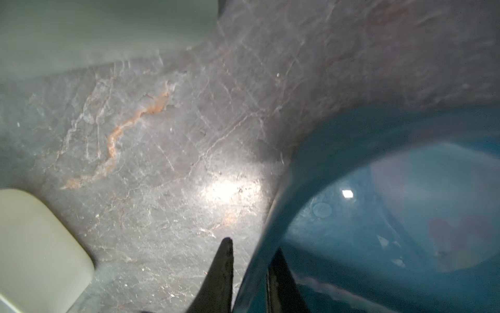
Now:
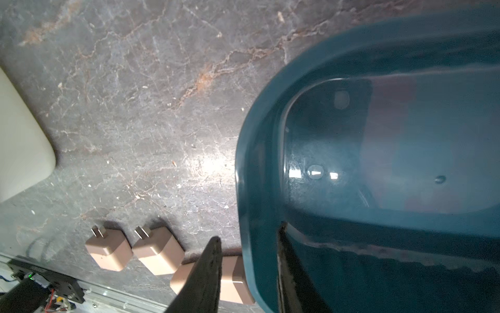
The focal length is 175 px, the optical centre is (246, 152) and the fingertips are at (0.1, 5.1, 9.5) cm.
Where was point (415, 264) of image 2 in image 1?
out of view
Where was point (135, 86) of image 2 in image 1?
[166, 220]
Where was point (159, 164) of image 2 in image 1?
[191, 273]
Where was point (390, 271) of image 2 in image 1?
out of view
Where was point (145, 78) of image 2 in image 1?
[175, 215]
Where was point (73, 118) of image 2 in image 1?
[109, 238]
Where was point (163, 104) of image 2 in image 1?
[193, 233]
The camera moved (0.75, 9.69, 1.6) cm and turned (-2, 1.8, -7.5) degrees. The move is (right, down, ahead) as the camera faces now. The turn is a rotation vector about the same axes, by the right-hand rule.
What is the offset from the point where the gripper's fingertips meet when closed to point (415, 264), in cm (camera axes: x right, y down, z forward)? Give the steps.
In image 1: out of view, so can't triangulate
Estimated depth ~ 13.9 cm
Right of the camera ~ 13.4 cm
Down from the camera ~ 8.3 cm
Offset = (right, down, depth) - fingertips = (13.4, 8.3, 13.9) - (0.1, 5.1, 9.5) = (13.3, 3.2, 4.4) cm
Between the fingers? no
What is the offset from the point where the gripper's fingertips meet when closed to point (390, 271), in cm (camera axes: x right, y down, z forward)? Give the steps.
In image 1: out of view, so can't triangulate
Estimated depth ~ 14.0 cm
Right of the camera ~ 11.6 cm
Down from the camera ~ 8.8 cm
Offset = (right, down, depth) - fingertips = (11.6, 8.8, 14.0) - (0.1, 5.1, 9.5) = (11.5, 3.7, 4.5) cm
Between the fingers? no
